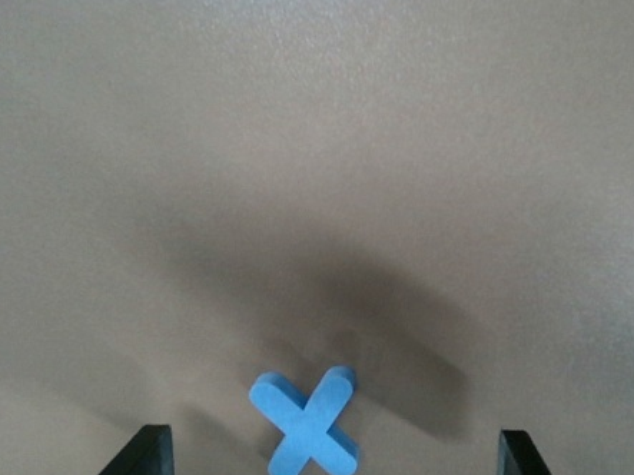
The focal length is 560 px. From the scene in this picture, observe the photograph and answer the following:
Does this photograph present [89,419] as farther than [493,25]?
Yes

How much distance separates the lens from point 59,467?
0.17 metres

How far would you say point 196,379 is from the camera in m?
0.16

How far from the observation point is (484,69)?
138 millimetres

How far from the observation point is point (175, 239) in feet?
0.51

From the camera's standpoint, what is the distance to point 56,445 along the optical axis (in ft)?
0.57

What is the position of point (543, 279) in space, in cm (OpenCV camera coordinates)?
(6.2, 1.2, 14.7)

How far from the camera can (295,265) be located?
0.15 metres

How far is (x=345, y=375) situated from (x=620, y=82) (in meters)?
0.11

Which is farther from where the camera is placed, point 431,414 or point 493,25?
point 431,414

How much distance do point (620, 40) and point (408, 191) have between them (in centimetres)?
6.5

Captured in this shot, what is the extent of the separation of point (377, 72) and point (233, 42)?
0.04 metres

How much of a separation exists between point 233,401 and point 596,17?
0.469 ft

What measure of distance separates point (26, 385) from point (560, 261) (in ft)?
0.52

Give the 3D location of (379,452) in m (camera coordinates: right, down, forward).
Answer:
(0.019, 0.064, 0.163)

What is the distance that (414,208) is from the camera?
5.80 inches

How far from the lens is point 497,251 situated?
14.7cm

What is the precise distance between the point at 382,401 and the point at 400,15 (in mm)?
106

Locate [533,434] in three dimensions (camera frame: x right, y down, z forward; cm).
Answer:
(6.4, 5.8, 15.7)

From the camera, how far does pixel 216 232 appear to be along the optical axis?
0.15 meters
